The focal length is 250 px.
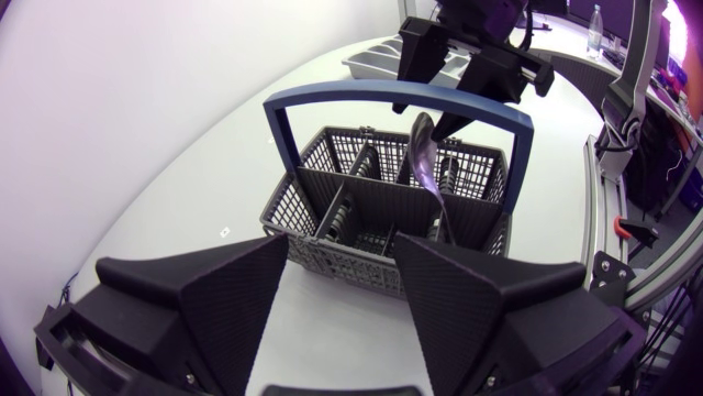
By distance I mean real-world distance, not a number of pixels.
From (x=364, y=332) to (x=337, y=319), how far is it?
0.116ft

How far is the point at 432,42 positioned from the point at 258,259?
22.2cm

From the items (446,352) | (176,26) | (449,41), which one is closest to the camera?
(446,352)

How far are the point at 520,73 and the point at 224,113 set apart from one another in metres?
0.75

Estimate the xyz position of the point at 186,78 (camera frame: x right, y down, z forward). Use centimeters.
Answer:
(-42.4, -27.6, 54.6)

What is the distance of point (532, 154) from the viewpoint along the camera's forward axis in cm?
35.2

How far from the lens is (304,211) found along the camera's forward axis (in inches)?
12.01

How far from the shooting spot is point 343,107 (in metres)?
0.56

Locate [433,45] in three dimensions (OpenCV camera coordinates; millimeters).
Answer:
(86, -124, 196)

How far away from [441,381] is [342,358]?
0.709ft

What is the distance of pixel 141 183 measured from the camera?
535mm

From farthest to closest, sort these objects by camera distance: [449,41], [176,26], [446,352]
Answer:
1. [176,26]
2. [449,41]
3. [446,352]

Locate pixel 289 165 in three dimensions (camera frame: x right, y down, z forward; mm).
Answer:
(-54, -15, 257)

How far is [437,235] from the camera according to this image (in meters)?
0.22

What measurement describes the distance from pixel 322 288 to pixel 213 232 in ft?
0.73

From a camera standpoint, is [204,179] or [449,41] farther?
[204,179]

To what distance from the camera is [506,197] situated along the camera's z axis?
17.0 centimetres

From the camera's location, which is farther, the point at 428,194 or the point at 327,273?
the point at 327,273

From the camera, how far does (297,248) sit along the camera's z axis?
24.4 centimetres

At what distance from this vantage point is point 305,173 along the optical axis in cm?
26.5

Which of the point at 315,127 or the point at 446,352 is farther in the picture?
the point at 315,127

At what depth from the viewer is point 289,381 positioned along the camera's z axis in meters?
0.21

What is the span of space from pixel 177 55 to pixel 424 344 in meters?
0.74
